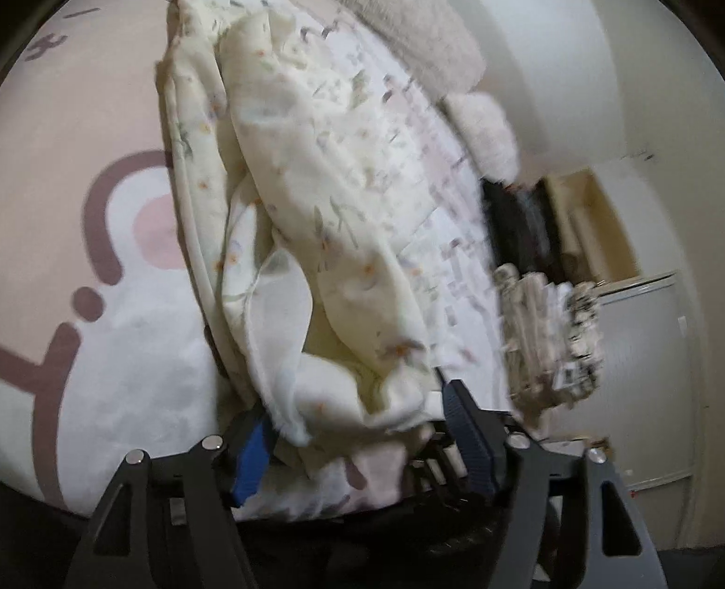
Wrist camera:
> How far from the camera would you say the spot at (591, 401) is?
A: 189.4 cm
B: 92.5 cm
B
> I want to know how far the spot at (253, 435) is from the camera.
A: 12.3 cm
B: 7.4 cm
B
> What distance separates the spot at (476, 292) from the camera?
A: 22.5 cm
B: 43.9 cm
B
